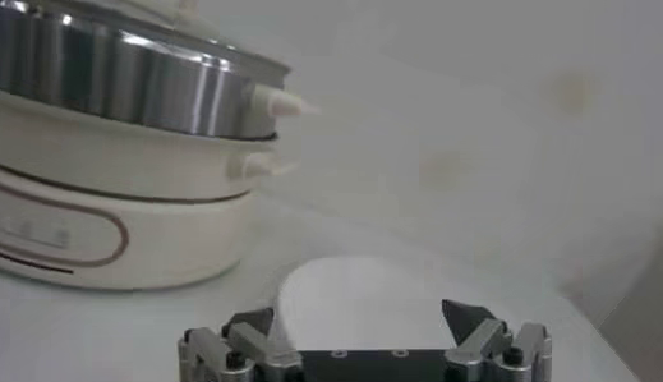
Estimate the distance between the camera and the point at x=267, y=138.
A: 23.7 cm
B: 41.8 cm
B
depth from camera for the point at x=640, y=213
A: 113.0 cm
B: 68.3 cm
B
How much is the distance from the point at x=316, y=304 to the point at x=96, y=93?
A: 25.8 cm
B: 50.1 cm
A
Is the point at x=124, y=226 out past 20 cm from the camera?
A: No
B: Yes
B
